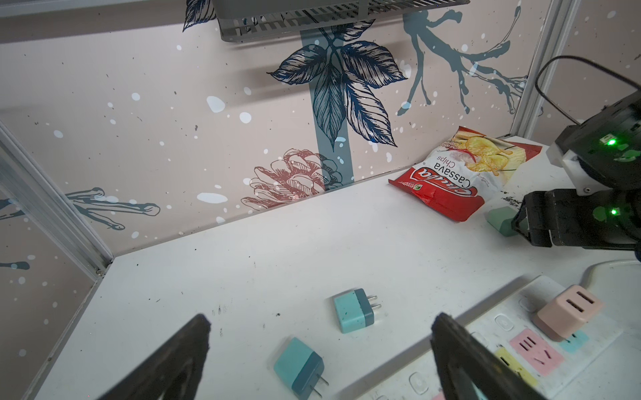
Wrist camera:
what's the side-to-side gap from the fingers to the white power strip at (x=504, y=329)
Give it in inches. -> 8.4 inches to the right, more or less.
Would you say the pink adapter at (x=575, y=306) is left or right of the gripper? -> Right.
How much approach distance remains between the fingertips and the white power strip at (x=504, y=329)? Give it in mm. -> Roughly 101 millimeters ahead of the tips.
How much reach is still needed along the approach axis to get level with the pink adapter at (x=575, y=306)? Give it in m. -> 0.091 meters forward.
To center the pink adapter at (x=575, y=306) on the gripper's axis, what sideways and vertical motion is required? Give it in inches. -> Shift 10.2 inches to the right and 4.2 inches down.
